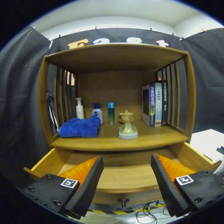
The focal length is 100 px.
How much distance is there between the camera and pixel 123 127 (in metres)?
0.411

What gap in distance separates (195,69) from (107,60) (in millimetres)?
1235

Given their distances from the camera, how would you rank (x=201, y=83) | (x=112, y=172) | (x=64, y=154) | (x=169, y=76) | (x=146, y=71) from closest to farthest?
(x=112, y=172) → (x=64, y=154) → (x=169, y=76) → (x=146, y=71) → (x=201, y=83)

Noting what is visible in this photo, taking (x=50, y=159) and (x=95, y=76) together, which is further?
(x=95, y=76)

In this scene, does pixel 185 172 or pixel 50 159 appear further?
pixel 50 159

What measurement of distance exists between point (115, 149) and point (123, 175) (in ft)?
0.418

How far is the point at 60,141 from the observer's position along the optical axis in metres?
0.369

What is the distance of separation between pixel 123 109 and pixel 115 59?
36.9 cm

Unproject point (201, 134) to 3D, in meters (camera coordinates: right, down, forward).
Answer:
(0.656, 0.192, 0.523)

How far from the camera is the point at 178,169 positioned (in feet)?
0.245

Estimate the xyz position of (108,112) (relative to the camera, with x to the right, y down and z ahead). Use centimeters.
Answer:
(-2.1, 0.3, 60.0)

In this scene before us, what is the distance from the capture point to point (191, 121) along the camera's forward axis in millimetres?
288

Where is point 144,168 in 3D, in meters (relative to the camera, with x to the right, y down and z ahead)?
(0.118, 0.254, 0.326)

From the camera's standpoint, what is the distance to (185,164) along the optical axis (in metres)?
0.260

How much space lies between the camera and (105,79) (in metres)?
0.635

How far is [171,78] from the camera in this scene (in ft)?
1.362

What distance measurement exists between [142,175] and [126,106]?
0.479m

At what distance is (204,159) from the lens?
0.565 feet

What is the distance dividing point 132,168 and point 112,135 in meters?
0.183

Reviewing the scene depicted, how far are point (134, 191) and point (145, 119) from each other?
44.1 centimetres

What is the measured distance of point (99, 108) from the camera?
602mm

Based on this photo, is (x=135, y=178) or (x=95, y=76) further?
(x=95, y=76)

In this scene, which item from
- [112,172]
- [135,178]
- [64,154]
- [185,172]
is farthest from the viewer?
[64,154]
